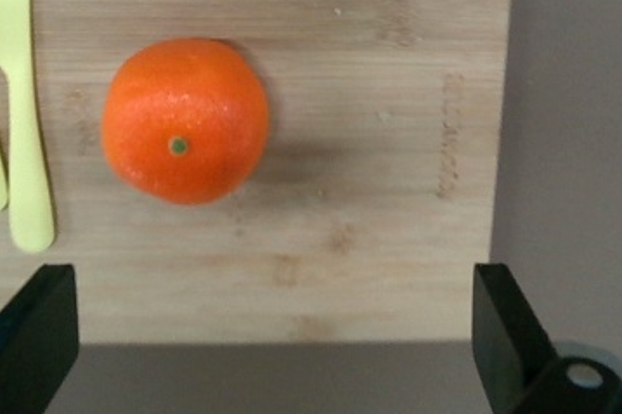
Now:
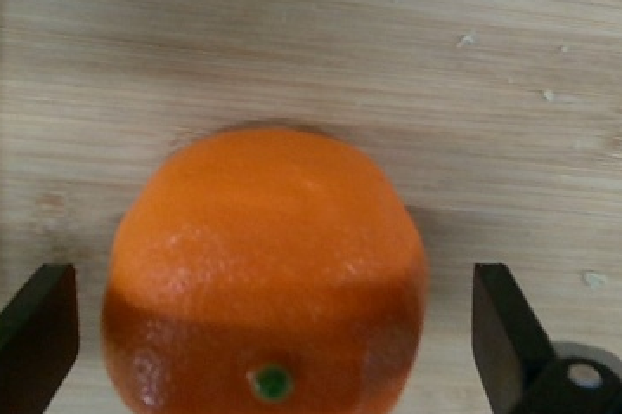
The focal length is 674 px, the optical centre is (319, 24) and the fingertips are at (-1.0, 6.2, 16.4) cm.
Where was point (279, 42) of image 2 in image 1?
out of view
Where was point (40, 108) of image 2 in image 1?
[64, 44]
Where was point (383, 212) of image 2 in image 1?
[235, 71]
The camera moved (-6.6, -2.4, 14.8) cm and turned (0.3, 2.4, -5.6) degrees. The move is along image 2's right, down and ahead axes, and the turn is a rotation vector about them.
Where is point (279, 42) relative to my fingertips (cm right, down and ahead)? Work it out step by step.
In image 1: out of view, so can't triangulate
Depth ≈ 17.5 cm
Right of the camera = (x - centre x) × depth / focal length = (279 - 319) × 17.5 / 674 = -1.0 cm
Down from the camera = (y - centre y) × depth / focal length = (42 - 24) × 17.5 / 674 = 0.5 cm
From the fingertips = (right, down, depth) - fingertips = (-1.0, 0.5, 17.5) - (-1.0, 6.2, 16.4) = (0.0, -5.7, 1.1) cm
Would closing now pinch that exact spot? no
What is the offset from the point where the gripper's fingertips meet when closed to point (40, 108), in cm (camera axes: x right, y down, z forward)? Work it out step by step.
In image 1: (64, 44)
Lens distortion: small
With the camera's turn undone = (64, 44) rotated by (-0.3, -2.4, 5.6) degrees = (30, 21)
Disparity in y = 21 - 108 = -87 px
Pixels from centre = 21 - 24 = -3 px
Depth = (focal length × move down - pixels from centre × move ahead) / disparity = (674 × (-2.4) - (-3) × 14.8) / (-87) = (-1617.6 - (-44.4)) / (-87) = -1573.2 / (-87) = 18.1 cm
Right of the camera = (x - centre x) × depth / focal length = (40 - 319) × 18.1 / 674 = -7.5 cm
Down from the camera = (y - centre y) × depth / focal length = (108 - 24) × 18.1 / 674 = 2.3 cm
From the fingertips = (right, down, depth) - fingertips = (-7.5, 2.3, 18.1) - (-1.0, 6.2, 16.4) = (-6.5, -3.9, 1.7) cm
Would closing now pinch that exact spot? no
